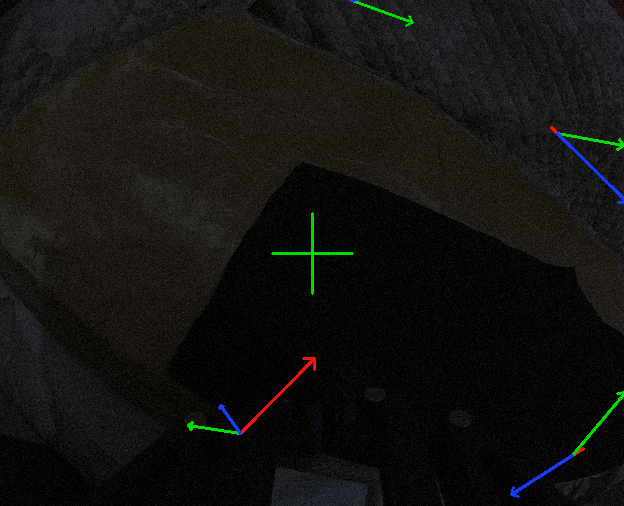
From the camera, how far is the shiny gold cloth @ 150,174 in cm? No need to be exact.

14

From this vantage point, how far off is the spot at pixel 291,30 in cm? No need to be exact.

38

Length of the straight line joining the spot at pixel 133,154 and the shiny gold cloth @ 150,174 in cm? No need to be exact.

3

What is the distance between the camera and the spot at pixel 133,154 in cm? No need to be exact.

15

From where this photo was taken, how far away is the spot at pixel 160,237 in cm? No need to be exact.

13

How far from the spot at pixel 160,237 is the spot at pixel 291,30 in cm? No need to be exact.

47

